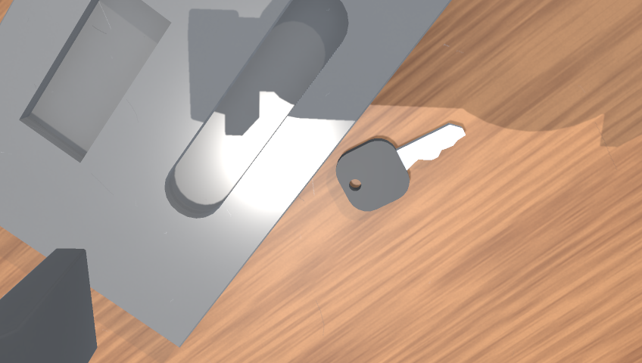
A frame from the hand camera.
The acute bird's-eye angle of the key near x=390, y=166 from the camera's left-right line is 28 deg.
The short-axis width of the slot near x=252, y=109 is 1.9 cm.
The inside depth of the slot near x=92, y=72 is 0.6 cm.
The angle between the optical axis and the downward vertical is 17 deg.
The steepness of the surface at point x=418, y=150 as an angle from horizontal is 0 deg.
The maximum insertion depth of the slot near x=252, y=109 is 0.8 cm.
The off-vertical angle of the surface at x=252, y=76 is 90 deg.
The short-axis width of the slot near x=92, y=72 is 2.3 cm.
